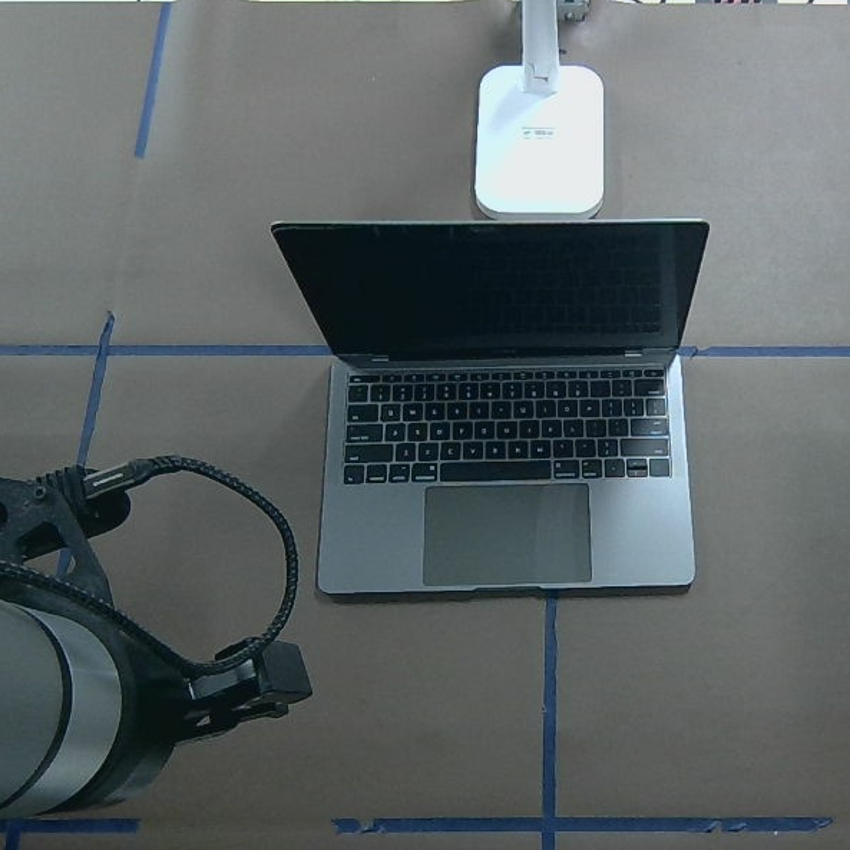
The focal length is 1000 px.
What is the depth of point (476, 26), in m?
1.024
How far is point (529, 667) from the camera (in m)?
0.798
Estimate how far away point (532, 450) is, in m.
0.854
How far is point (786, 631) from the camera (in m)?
0.813
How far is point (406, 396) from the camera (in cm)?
86.6
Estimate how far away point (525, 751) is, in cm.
77.6
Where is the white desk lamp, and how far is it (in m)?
(539, 122), 0.961 m
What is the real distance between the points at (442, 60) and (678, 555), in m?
0.567
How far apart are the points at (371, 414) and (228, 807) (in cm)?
33.2
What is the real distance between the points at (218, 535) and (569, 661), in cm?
31.0
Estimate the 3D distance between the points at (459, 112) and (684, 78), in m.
0.229
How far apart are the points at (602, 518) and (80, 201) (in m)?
0.580
